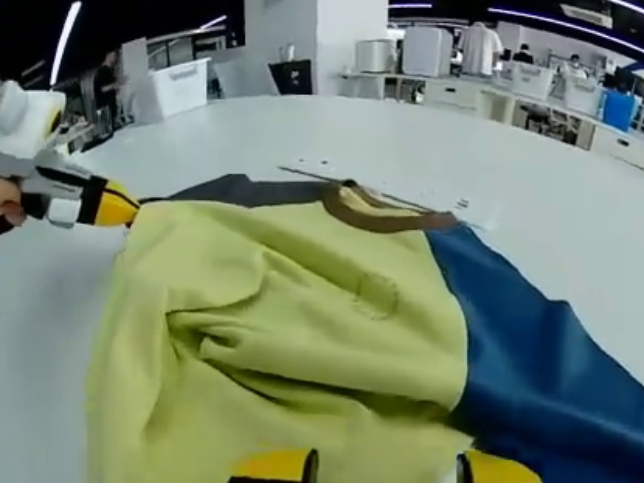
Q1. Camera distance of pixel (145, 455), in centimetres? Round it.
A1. Close to 12 centimetres.

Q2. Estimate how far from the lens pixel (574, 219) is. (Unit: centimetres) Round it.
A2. Approximately 30 centimetres.

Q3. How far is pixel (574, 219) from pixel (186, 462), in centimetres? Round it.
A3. It comes to 42 centimetres.

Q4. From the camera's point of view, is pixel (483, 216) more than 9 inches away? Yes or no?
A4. yes

